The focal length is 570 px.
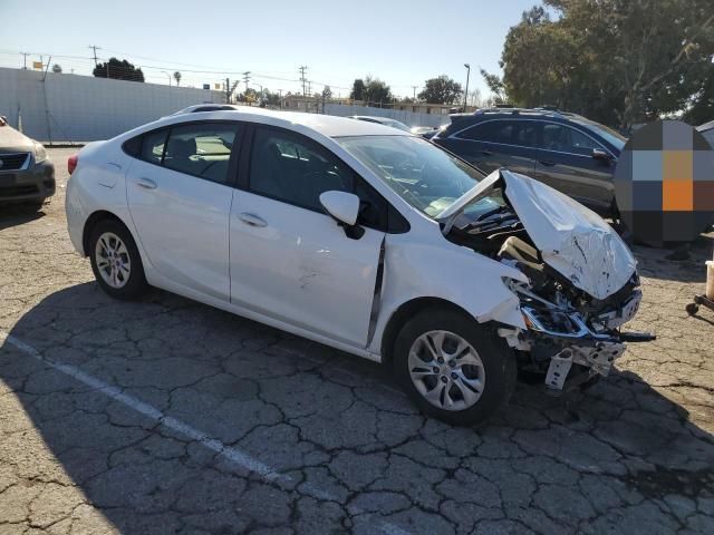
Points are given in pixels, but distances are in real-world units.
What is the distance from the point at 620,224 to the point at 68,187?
643 cm

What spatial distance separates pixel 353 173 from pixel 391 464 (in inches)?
68.2

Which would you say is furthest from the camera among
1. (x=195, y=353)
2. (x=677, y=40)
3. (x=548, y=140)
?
(x=677, y=40)

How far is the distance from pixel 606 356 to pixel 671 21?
3357 centimetres

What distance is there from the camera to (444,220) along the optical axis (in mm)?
3295

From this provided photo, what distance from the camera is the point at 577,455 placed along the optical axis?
3166mm

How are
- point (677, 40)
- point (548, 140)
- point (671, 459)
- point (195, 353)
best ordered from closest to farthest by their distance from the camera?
point (671, 459) < point (195, 353) < point (548, 140) < point (677, 40)

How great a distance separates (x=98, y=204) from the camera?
4723mm

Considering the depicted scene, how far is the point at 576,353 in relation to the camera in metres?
3.00

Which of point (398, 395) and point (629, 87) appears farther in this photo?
point (629, 87)

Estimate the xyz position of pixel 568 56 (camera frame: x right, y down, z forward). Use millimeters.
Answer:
(12801, -12801, 34719)

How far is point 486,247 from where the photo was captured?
10.7 ft

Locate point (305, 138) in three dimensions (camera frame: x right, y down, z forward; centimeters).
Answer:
(-35, -86, 384)

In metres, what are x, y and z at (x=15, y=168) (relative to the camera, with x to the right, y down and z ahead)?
(-4.51, -1.30, 7.56)

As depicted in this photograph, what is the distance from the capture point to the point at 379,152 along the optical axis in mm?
3953

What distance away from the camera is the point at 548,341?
2979 mm

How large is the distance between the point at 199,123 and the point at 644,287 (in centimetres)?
492

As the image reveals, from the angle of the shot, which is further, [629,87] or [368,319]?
[629,87]

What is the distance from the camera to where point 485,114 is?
9266 millimetres

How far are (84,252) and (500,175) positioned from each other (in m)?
3.64

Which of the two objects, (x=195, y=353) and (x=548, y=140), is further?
(x=548, y=140)

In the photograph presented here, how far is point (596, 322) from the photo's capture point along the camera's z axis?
10.4 ft

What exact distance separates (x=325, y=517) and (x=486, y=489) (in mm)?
823
